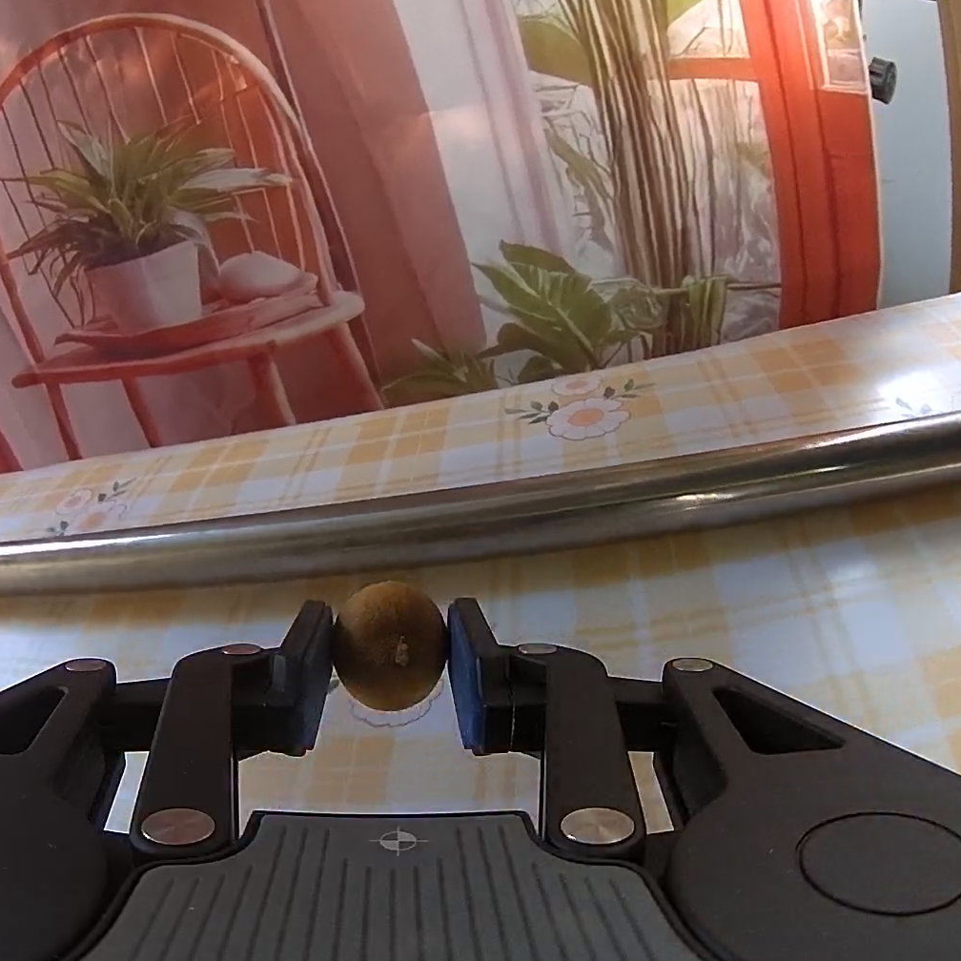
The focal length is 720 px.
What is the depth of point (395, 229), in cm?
63.1
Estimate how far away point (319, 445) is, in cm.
37.8
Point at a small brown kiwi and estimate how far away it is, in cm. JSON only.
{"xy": [387, 634], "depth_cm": 12.4}
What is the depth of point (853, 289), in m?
0.530
